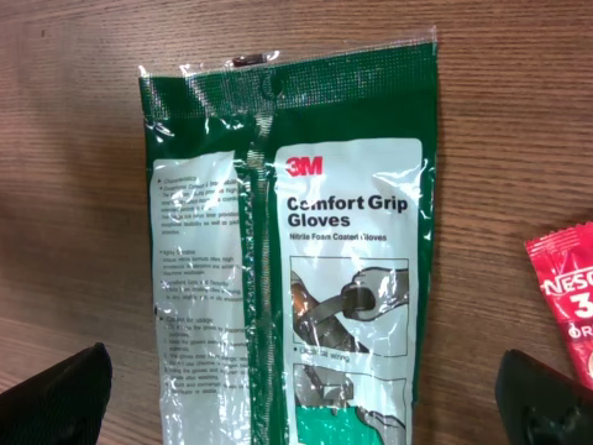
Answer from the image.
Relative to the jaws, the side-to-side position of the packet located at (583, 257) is 3.9 in to the right.
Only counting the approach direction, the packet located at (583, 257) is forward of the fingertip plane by 2.1 in.
